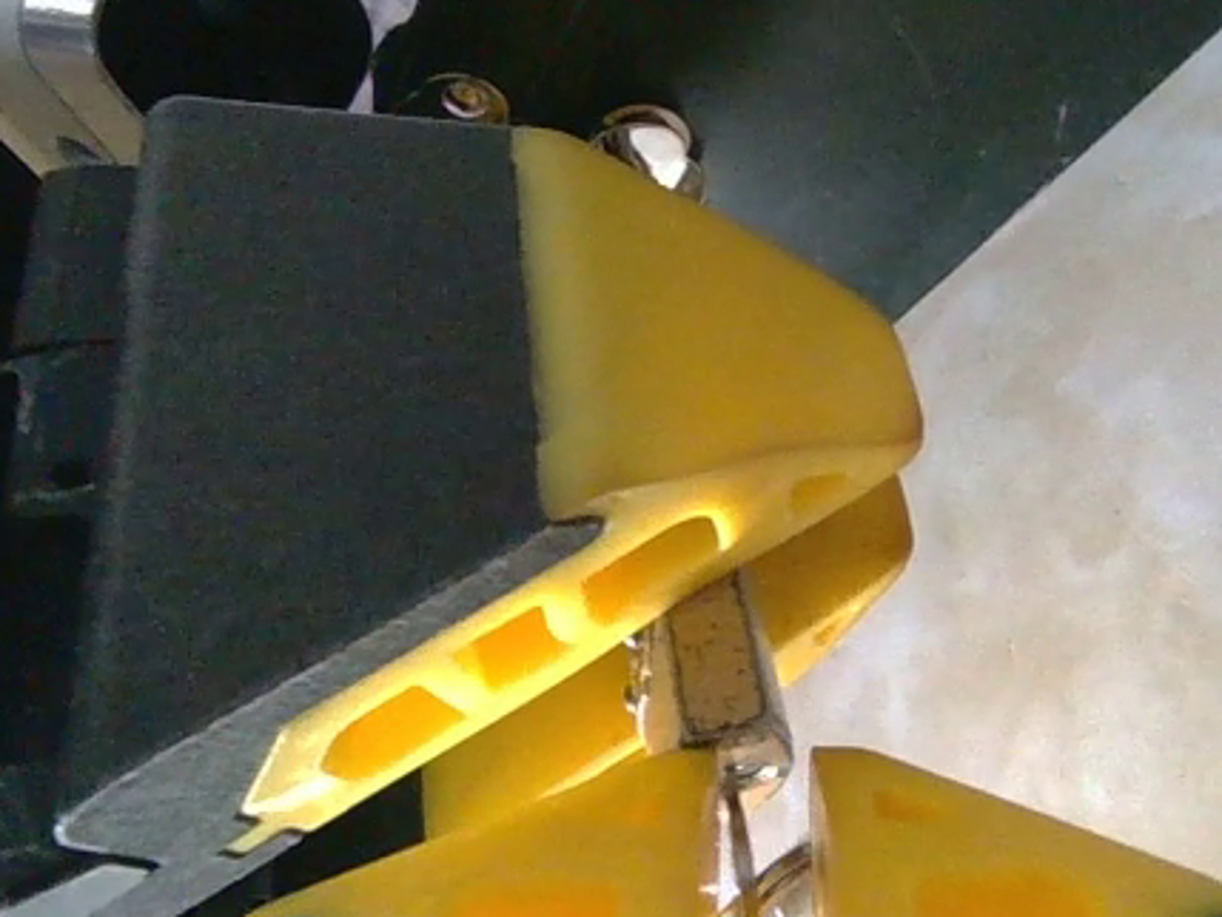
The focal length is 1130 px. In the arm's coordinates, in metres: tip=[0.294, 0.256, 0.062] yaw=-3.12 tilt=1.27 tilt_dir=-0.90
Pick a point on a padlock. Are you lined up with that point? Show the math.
Padlock: at (707, 676)
Where the gripper would land if lowered vertically: (765, 802)
Error right in the picture ~ 0.003 m
Error up in the picture ~ 0.010 m
Picture right, in the arm's axes = (cos(yaw), sin(yaw)) = (cos(-3.12), sin(-3.12)) = (-1.000, -0.022)
Picture up, in the arm's axes = (-sin(yaw), cos(yaw)) = (0.022, -1.000)
Move = error right * picture right + error up * picture up = 0.003 * (-1.000, -0.022) + 0.010 * (0.022, -1.000) = (-0.003, -0.010) m
Target = tip + move = (0.294, 0.256) + (-0.003, -0.010) = (0.291, 0.246) m
Length of the move = sqrt((-0.003)**2 + (-0.010)**2) = 0.010 m
Lined up (within 0.02 m)? 0.010 < 0.02, so yes
